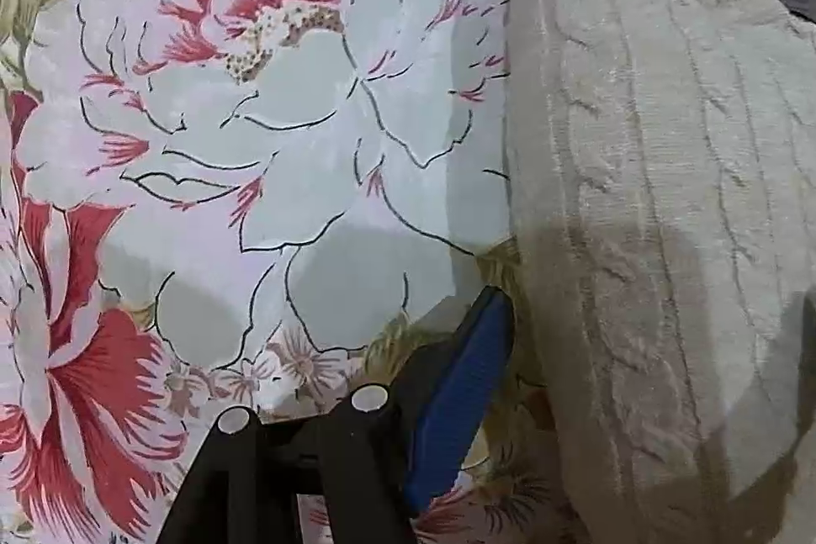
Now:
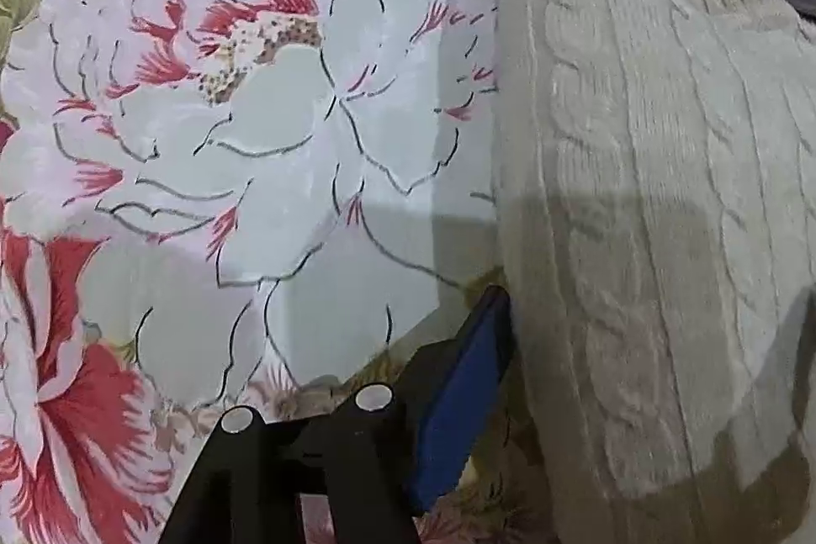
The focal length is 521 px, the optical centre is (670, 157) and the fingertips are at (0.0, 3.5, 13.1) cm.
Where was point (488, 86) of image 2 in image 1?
[499, 72]
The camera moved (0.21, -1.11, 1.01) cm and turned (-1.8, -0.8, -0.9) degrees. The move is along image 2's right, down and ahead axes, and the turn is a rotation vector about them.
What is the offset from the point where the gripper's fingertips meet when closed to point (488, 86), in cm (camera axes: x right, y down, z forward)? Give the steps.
Same point in image 1: (499, 72)
Lens distortion: small
Corrected for the turn = (499, 72) rotated by (1.8, 0.8, 0.9) degrees = (508, 53)
Disparity in y = 53 − 86 = -33 px
Pixels from centre = 53 − 157 = -104 px
Depth = (focal length × move down − pixels from centre × move ahead) / disparity = (521 × (-1.11) − (-104) × 1.01) / (-33) = (-578.31 − (-105.04)) / (-33) = -473.27 / (-33) = 14.3 cm
Right of the camera ≈ -5.3 cm
Down from the camera ≈ -2.1 cm
From the fingertips = (right, down, depth) − fingertips = (-5.3, -2.1, 14.3) − (0.0, 3.5, 13.1) = (-5.3, -5.6, 1.2) cm
Would closing now pinch that exact spot? no
